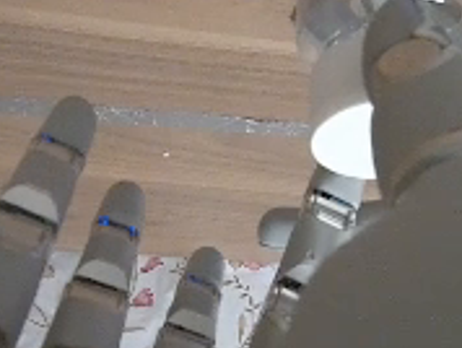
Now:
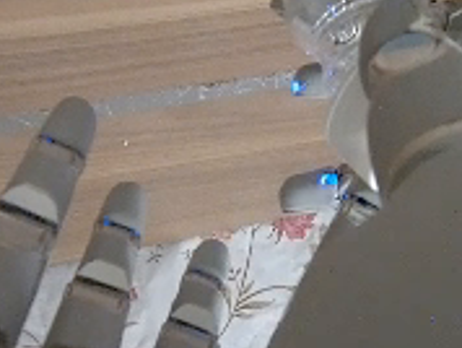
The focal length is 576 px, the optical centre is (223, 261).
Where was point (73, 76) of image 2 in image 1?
[123, 80]
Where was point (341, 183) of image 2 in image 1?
hidden
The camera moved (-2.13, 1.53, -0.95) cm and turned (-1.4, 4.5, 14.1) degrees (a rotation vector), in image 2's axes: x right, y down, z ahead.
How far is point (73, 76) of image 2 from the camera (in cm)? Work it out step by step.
In image 1: (123, 80)
Lens distortion: small, but non-square pixels can throw off triangulation
Estimated depth ≈ 35.4 cm
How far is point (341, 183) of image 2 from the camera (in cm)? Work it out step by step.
In image 1: hidden, so can't triangulate
Estimated depth ≈ 21.7 cm
